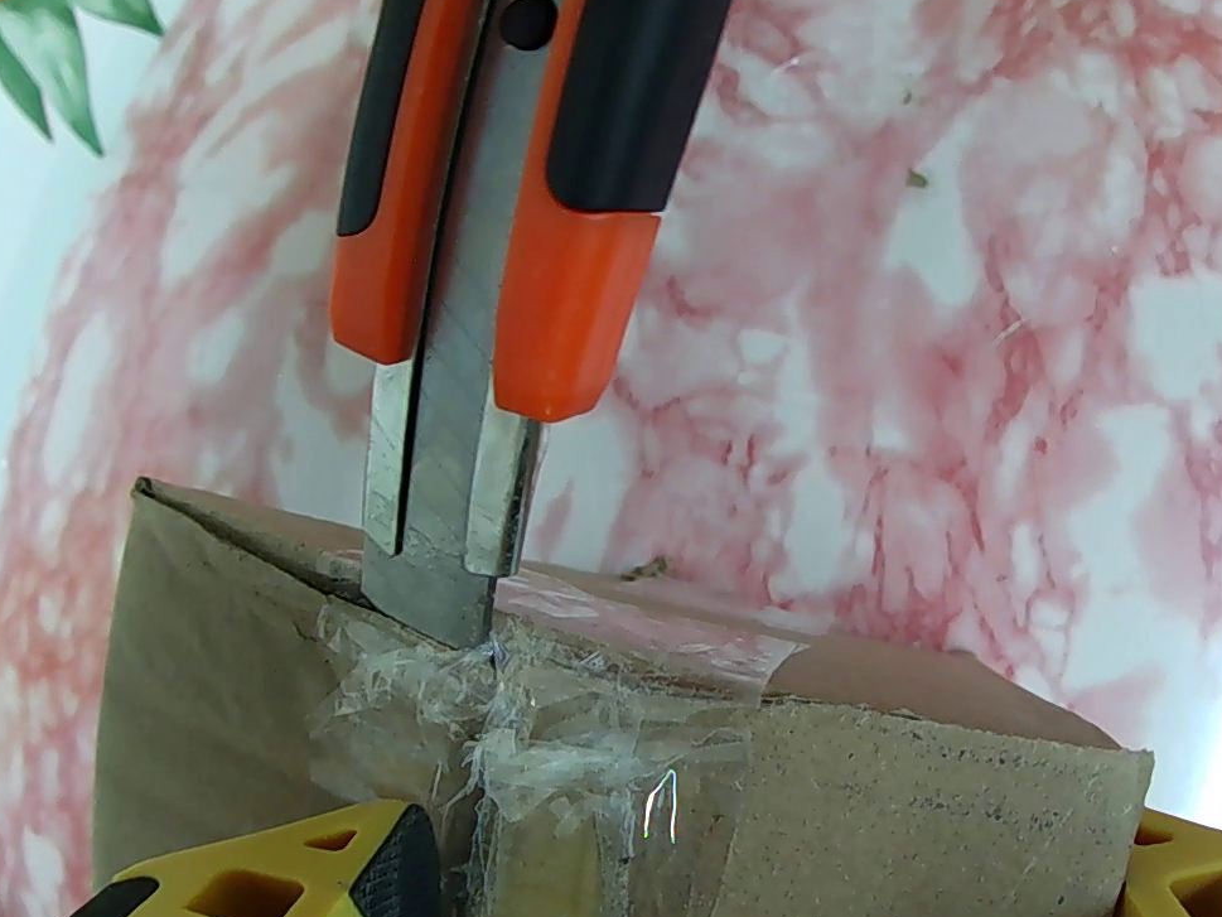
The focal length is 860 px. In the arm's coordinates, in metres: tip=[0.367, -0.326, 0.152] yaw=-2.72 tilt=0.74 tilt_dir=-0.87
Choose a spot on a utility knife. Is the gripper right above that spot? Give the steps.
Utility knife: at (535, 163)
Spot straight below the gripper: (686, 827)
Error right in the image ~ -0.002 m
Error up in the image ~ 0.060 m
Image right, in the arm's axes = (cos(yaw), sin(yaw)) = (cos(-2.72), sin(-2.72)) = (-0.912, -0.409)
Image up, in the arm's axes = (-sin(yaw), cos(yaw)) = (0.409, -0.912)
Move = error right * image right + error up * image up = -0.002 * (-0.912, -0.409) + 0.060 * (0.409, -0.912) = (0.026, -0.054) m
Goal = tip + move = (0.367, -0.326) + (0.026, -0.054) = (0.393, -0.380) m
Distance to move = sqrt(0.026**2 + (-0.054)**2) = 0.060 m
Lined up (within 0.02 m)? 0.060 >= 0.02, so no
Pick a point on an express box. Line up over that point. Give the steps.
Express box: at (899, 817)
Spot straight below the gripper: (686, 827)
Error right in the image ~ 0.024 m
Error up in the image ~ 0.006 m
Image right, in the arm's axes = (cos(yaw), sin(yaw)) = (cos(-2.72), sin(-2.72)) = (-0.912, -0.409)
Image up, in the arm's axes = (-sin(yaw), cos(yaw)) = (0.409, -0.912)
Move = error right * image right + error up * image up = 0.024 * (-0.912, -0.409) + 0.006 * (0.409, -0.912) = (-0.019, -0.015) m
Goal = tip + move = (0.367, -0.326) + (-0.019, -0.015) = (0.348, -0.341) m
Distance to move = sqrt((-0.019)**2 + (-0.015)**2) = 0.024 m
Already lined up (within 0.02 m)? 0.024 >= 0.02, so no
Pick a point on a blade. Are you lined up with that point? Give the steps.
Blade: at (440, 492)
Spot straight below the gripper: (686, 827)
Error right in the image ~ -0.022 m
Error up in the image ~ 0.037 m
Image right, in the arm's axes = (cos(yaw), sin(yaw)) = (cos(-2.72), sin(-2.72)) = (-0.912, -0.409)
Image up, in the arm's axes = (-sin(yaw), cos(yaw)) = (0.409, -0.912)
Move = error right * image right + error up * image up = -0.022 * (-0.912, -0.409) + 0.037 * (0.409, -0.912) = (0.035, -0.025) m
Goal = tip + move = (0.367, -0.326) + (0.035, -0.025) = (0.402, -0.351) m
Distance to move = sqrt(0.035**2 + (-0.025)**2) = 0.043 m
Lined up (within 0.02 m)? 0.043 >= 0.02, so no
